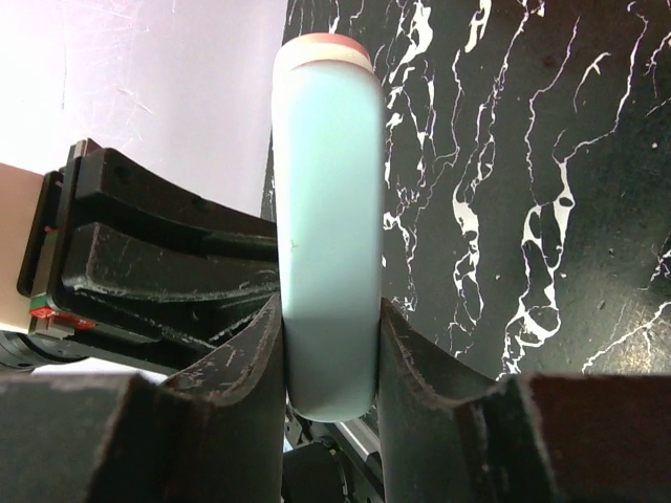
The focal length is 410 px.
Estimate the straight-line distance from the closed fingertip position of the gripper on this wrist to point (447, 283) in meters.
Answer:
0.15

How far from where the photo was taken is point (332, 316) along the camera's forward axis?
114 millimetres

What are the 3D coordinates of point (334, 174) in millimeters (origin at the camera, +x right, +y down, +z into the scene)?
(-1, -20, 100)

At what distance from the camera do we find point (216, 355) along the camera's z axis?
0.09m

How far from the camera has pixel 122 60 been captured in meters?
0.43

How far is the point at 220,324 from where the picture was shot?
0.17m

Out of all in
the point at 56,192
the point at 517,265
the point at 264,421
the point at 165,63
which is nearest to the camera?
the point at 264,421

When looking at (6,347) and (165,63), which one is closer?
(6,347)

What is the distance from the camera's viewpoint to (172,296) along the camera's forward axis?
145mm

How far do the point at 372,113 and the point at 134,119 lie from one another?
1.487 ft

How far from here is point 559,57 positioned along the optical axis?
21.0 centimetres

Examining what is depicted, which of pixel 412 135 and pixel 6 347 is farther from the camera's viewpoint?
pixel 412 135

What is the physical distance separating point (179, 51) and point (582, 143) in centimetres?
43.1

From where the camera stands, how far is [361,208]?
103 millimetres

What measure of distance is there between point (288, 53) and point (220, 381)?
0.08m

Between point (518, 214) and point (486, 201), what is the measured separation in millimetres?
23

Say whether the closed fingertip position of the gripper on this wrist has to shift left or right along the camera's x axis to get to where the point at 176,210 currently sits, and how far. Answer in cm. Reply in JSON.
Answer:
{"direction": "left", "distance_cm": 6.2}

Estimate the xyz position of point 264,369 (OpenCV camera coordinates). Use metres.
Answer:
(-0.017, 0.025, 0.090)

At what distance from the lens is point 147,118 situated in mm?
466

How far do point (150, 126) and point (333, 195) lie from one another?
1.473 ft

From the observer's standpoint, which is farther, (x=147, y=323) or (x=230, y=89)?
(x=230, y=89)

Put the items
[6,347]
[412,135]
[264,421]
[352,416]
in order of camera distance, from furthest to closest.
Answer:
[412,135] > [6,347] > [352,416] > [264,421]

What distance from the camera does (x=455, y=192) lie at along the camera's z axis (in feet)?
0.88

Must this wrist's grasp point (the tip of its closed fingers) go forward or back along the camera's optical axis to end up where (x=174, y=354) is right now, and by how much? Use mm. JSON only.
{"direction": "forward", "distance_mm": 24}

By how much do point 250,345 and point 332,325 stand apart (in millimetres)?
26

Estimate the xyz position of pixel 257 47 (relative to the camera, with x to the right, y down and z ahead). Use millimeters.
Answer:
(-100, -253, 496)

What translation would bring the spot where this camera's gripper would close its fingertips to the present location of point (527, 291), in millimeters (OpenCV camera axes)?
(106, 1, 78)
